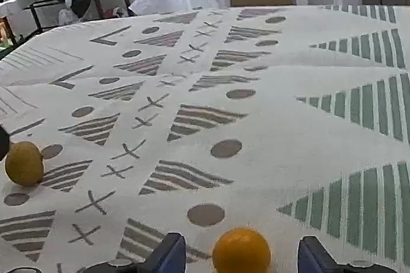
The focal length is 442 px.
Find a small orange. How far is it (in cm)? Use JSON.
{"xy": [241, 256], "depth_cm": 17.4}
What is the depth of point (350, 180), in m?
0.214
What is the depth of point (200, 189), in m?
0.229
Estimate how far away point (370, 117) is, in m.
0.250
